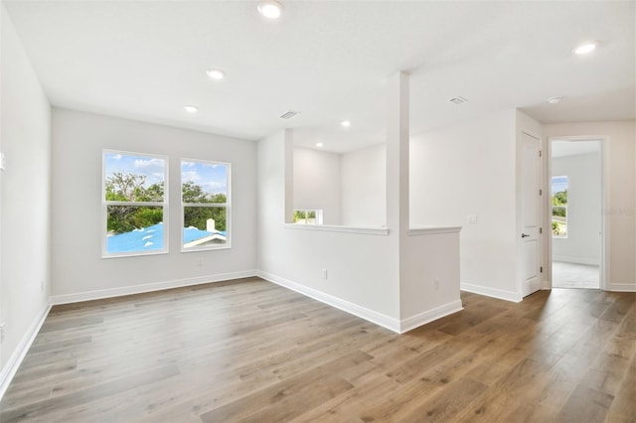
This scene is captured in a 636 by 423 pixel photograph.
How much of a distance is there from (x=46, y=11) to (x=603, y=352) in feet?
17.0

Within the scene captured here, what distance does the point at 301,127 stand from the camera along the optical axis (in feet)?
15.8

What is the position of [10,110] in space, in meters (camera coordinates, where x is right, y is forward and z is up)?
(-2.36, 2.20, 0.77)

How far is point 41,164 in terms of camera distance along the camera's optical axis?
3.25 meters

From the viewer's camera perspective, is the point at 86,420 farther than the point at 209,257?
No

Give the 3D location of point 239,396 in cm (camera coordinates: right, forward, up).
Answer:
(-52, 193, -125)

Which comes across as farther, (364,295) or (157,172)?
(157,172)

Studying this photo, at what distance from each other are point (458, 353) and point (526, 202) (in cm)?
283

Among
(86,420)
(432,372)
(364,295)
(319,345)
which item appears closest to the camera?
(86,420)

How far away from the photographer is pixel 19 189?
2.46 meters

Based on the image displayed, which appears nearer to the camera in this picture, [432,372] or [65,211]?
[432,372]

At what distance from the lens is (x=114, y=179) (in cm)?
434

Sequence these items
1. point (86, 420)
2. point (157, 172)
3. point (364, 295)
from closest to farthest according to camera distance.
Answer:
point (86, 420) < point (364, 295) < point (157, 172)

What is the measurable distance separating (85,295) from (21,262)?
1.85 m

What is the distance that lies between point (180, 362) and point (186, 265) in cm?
278

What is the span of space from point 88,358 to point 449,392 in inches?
113

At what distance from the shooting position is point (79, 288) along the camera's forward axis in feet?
13.2

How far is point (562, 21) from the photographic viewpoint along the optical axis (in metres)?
2.14

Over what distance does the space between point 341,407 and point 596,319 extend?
3.34 meters

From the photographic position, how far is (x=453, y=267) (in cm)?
354

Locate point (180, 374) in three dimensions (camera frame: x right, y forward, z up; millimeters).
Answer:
(-1049, 2188, -1246)

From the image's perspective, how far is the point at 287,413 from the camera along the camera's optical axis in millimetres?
1764

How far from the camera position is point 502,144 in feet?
13.2
